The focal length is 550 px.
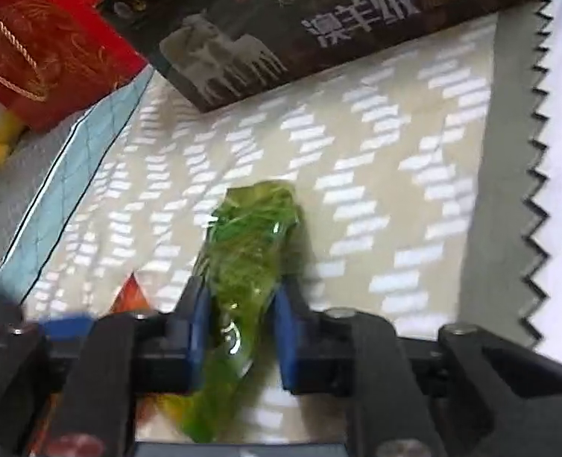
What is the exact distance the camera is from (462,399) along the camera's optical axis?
0.078 meters

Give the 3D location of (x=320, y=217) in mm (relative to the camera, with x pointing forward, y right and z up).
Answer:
(206, 15, 4)

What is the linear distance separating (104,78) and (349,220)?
37.0cm

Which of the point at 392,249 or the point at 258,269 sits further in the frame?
the point at 392,249

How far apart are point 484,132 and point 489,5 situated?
61 mm

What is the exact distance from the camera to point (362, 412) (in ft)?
0.233

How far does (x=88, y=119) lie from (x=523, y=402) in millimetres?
468

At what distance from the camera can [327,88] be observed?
24.7cm

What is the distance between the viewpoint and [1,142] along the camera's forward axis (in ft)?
2.062

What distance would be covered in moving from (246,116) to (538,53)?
15.4 cm

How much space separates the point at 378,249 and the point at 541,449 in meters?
0.123

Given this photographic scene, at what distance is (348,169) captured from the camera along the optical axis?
0.210 m

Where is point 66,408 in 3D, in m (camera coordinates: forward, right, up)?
(0.068, -0.028, -0.025)

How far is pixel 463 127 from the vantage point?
7.17 inches

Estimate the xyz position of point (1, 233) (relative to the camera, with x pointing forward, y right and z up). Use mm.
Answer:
(475, -260, -10)

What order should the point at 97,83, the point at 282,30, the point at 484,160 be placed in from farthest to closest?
the point at 97,83 > the point at 282,30 > the point at 484,160

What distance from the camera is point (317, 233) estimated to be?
0.668 ft

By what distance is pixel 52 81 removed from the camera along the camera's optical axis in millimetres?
504

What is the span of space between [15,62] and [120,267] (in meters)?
0.326

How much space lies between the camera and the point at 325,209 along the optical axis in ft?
0.678

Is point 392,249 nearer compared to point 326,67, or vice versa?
point 392,249

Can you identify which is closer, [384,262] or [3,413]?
[3,413]

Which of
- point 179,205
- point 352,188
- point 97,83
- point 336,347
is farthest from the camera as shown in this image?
point 97,83
